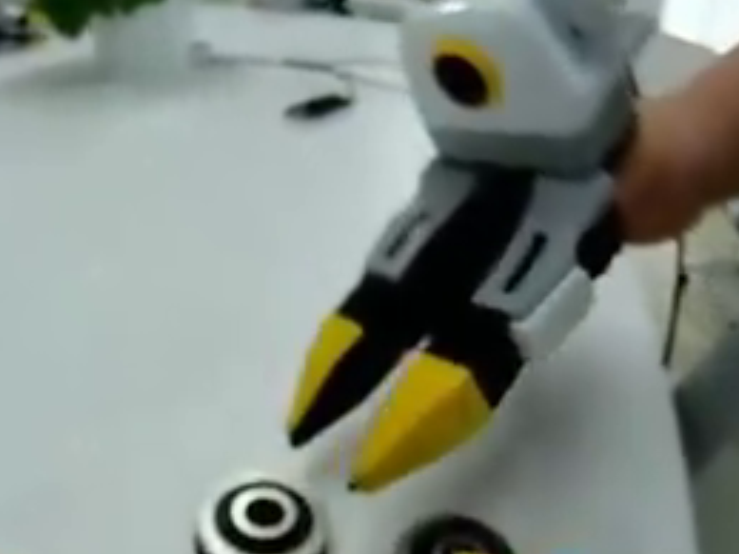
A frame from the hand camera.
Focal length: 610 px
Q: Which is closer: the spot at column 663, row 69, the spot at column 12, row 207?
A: The spot at column 12, row 207.
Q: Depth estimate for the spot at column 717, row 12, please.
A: Around 408.4cm.
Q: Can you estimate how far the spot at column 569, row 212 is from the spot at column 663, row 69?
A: Around 503.8cm.
